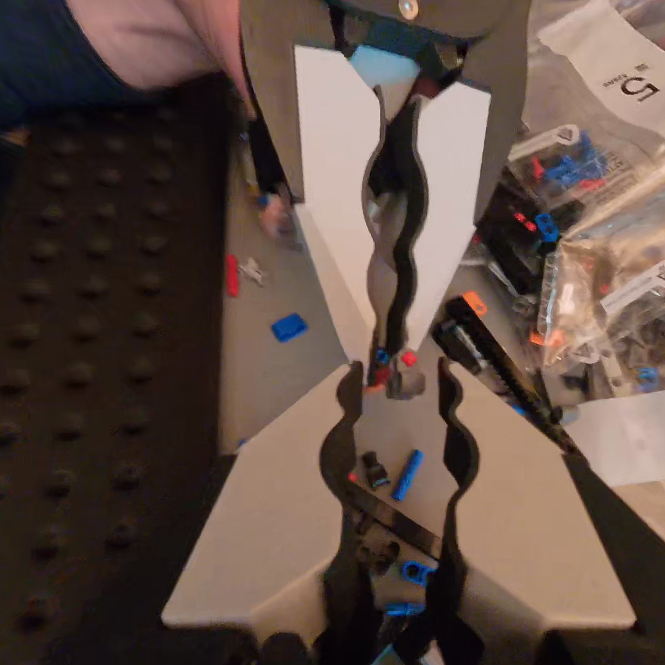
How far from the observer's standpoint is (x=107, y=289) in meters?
0.22

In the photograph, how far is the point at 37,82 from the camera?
0.24 m

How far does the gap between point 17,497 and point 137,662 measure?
14.5 cm

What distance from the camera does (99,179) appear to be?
0.25 m

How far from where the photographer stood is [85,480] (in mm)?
171

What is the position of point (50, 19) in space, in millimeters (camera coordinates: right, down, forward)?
(-108, -119, 221)

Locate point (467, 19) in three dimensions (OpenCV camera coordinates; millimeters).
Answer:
(43, -92, 147)

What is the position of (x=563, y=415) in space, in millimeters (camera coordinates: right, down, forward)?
(105, 38, 181)

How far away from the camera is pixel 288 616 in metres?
0.06

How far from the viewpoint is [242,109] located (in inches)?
11.76

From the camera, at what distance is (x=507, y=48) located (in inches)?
6.13

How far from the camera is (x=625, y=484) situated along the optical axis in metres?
0.17

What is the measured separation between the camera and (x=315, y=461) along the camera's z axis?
8.9 cm
